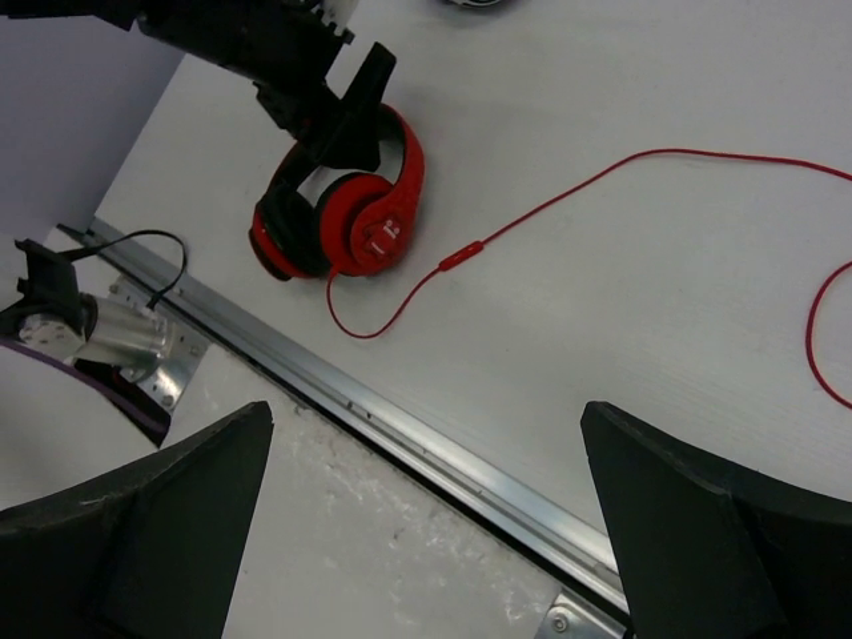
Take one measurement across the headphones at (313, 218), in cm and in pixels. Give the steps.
Physical size ≈ 16.7 cm
Opposite edges: (251, 246), (424, 169)
Size in pixels = √((424 - 251)² + (246 - 169)²) = 189 px
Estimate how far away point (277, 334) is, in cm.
52.2
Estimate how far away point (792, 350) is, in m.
0.335
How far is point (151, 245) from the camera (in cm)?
64.6
